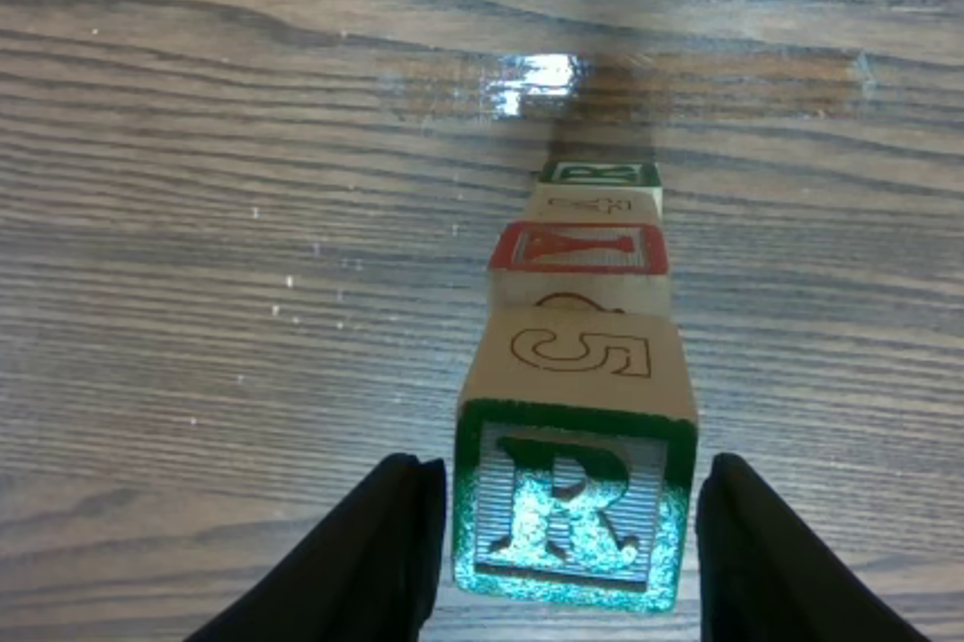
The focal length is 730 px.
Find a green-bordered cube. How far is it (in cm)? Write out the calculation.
Location: (575, 449)
Edge pixels: (455, 445), (693, 467)
Size in pixels = √((693 - 455)² + (467 - 445)²) = 239 px
Physical size ≈ 3.0 cm
Distance from the camera = focal length · physical size / size in pixels = 730 · 3.0 / 239 = 9.2 cm
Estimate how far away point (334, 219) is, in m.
0.213
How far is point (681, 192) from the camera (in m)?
0.202
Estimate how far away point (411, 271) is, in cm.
21.5
